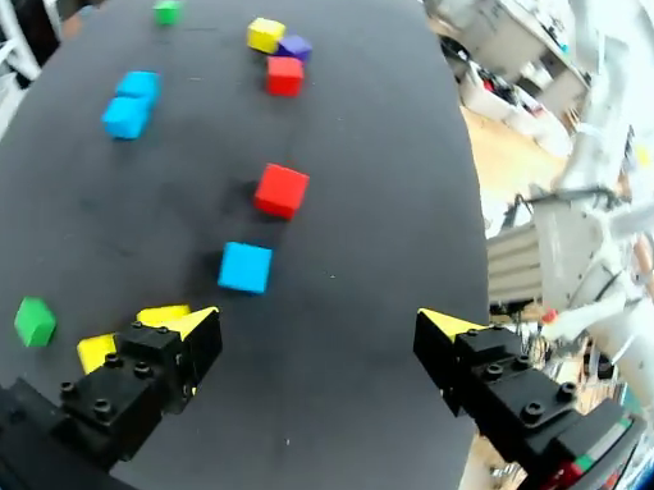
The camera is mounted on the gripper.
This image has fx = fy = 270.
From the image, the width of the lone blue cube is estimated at 1.3 inches.
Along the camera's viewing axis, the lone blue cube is 6.8 inches out.
